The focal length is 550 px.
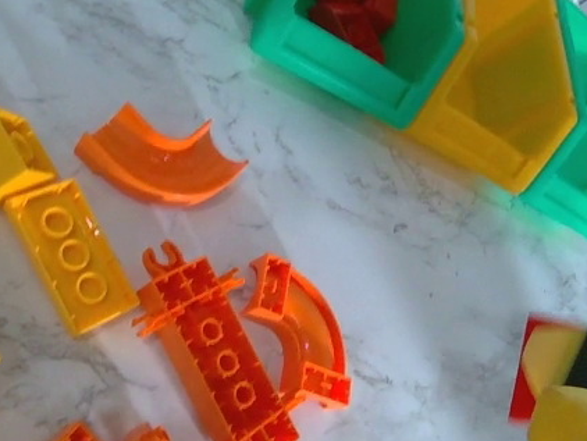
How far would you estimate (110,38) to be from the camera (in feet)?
0.95

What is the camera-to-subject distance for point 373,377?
0.32m

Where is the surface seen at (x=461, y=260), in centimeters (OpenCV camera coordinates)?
(12.2, 3.0, 40.6)

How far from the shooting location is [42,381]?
0.21m

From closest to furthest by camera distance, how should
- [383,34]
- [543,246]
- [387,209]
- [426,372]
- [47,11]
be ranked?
[47,11] < [426,372] < [387,209] < [383,34] < [543,246]

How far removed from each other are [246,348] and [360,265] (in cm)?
11.7

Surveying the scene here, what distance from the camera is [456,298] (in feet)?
1.27

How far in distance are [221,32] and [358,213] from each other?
0.14 metres

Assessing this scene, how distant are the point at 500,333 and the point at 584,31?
28.3cm

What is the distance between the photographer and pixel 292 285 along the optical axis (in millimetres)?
294

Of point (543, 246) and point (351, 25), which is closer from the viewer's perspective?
point (351, 25)

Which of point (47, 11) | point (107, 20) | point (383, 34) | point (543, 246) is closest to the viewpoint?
point (47, 11)

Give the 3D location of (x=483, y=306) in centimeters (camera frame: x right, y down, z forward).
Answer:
(13.7, 6.3, 40.3)

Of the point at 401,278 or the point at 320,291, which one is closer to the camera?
the point at 320,291

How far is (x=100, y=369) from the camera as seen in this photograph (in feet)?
0.75

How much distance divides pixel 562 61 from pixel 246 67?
0.830 ft

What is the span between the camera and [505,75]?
477mm

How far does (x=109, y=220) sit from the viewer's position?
0.832ft

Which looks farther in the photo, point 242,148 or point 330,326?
point 242,148

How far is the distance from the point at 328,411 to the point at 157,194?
14.7 centimetres

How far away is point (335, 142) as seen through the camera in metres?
0.37

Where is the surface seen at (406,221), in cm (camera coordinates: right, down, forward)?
(7.8, 0.1, 38.4)

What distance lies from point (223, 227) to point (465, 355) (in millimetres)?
194
